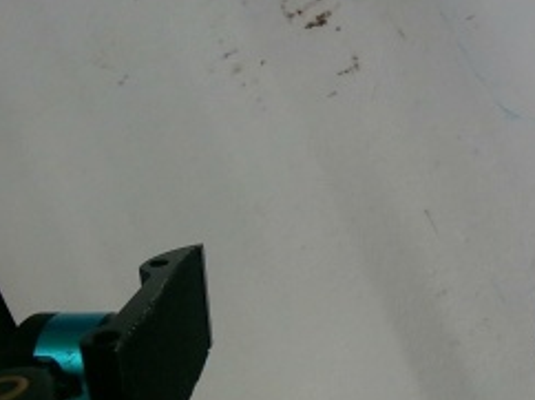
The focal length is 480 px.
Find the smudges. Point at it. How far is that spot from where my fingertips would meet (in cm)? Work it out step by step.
Where the fingertips would meet: pixel (362, 272), depth: about 11.2 cm
Smudges: pixel (303, 7), depth: about 27.5 cm
Ahead = object depth - fingertip depth = 27.5 - 11.2 = 16.3 cm
Right of the fingertips: about -2.0 cm
Down from the fingertips: about -14.3 cm
Straight-line distance = sqrt(ahead^2 + right^2 + down^2) = sqrt(16.3^2 + (-2.0)^2 + (-14.3)^2) = 21.8 cm
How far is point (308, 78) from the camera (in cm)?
27.3
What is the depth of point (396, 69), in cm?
27.0
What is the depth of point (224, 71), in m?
0.28
